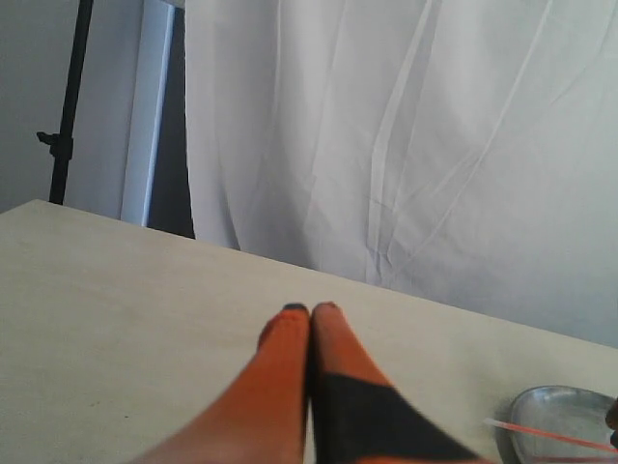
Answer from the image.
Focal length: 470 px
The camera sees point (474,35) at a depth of 27 inches.
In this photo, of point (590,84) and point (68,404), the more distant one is point (590,84).
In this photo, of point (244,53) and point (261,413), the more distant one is point (244,53).
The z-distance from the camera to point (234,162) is 31 inches.
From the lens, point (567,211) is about 30 inches away.
